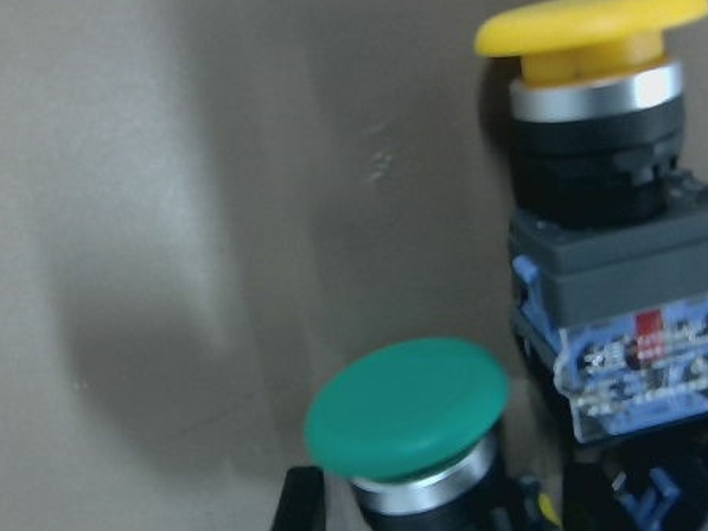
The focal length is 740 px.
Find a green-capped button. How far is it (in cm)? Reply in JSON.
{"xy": [409, 407], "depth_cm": 13.2}
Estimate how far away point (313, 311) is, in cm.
15.4
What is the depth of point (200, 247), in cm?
14.8
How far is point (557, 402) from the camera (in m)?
0.139
